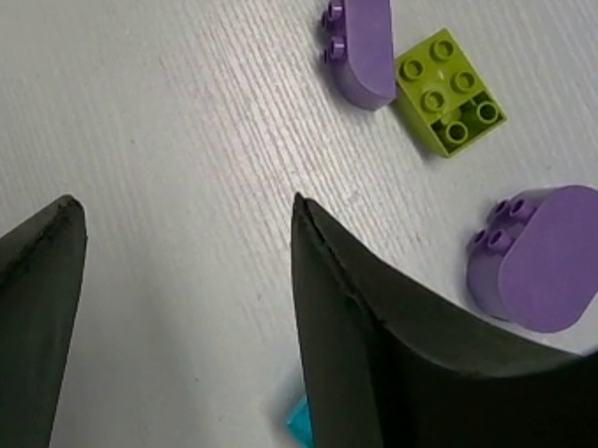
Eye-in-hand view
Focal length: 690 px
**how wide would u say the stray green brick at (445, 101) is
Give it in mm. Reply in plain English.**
Edge to edge, the stray green brick at (445, 101) spans 35mm.

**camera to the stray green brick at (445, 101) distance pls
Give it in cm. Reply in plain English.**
In this image, the depth of the stray green brick at (445, 101) is roughly 28.9cm.

